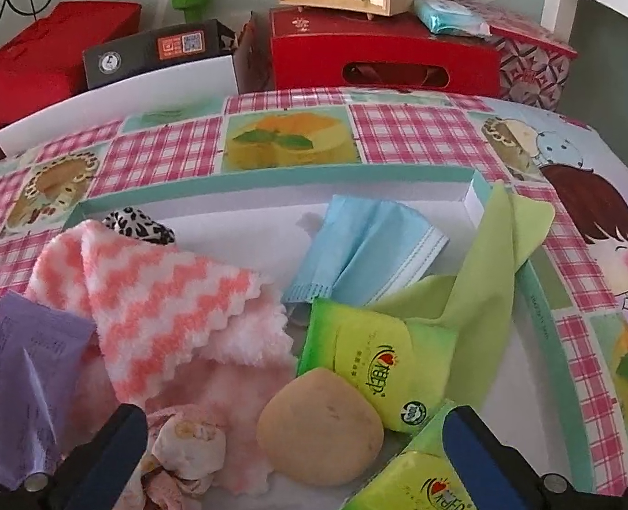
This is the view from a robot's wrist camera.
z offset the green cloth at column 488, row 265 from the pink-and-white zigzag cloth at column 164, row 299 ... 3.5 cm
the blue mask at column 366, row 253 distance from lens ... 18.7 cm
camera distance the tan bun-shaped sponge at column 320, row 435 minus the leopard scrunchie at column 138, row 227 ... -6.9 cm
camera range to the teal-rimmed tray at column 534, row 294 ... 16.8 cm
